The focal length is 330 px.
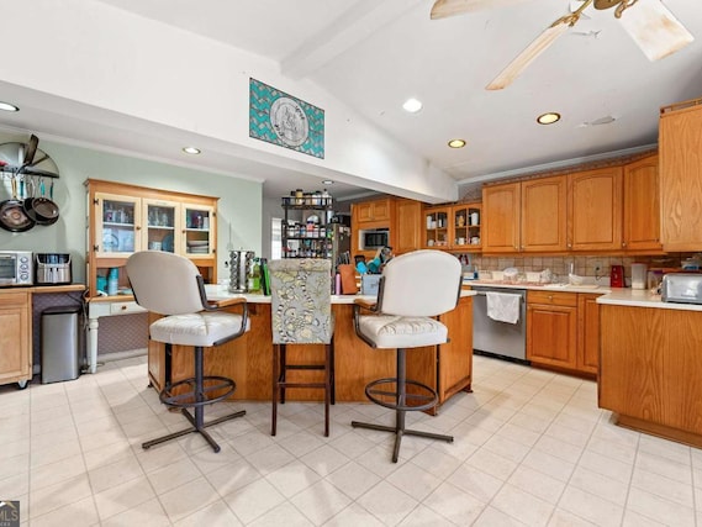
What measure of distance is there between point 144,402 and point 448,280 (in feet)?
8.21

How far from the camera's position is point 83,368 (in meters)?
3.27

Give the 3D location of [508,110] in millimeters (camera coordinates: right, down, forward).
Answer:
(1377, -1343, 2951)

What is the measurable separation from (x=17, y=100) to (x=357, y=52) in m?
2.01

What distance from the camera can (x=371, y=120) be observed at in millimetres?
3197

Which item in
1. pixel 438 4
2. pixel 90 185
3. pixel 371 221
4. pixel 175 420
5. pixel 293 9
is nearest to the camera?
pixel 438 4

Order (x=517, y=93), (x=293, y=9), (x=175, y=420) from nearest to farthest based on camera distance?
1. (x=293, y=9)
2. (x=175, y=420)
3. (x=517, y=93)

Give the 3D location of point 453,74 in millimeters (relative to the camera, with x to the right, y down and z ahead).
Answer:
(767, -1427, 2522)

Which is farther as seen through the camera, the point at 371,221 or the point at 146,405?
the point at 371,221

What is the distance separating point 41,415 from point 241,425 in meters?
1.52

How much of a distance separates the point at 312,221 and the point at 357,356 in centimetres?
288

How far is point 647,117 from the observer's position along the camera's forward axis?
2.98 m

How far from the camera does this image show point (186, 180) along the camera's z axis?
4.21 metres

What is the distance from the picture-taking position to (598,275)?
3.86 meters

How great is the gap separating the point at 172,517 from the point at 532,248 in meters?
4.07

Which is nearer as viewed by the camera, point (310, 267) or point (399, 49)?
point (310, 267)

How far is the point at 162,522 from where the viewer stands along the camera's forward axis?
1.37 metres

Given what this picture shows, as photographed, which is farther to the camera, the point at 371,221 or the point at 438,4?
the point at 371,221

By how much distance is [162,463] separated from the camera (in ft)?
5.82

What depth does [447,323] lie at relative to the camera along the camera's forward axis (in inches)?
99.9

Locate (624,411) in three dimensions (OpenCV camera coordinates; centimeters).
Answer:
(185, 100, 232)

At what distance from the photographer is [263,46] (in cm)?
222

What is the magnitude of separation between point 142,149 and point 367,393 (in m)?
3.64
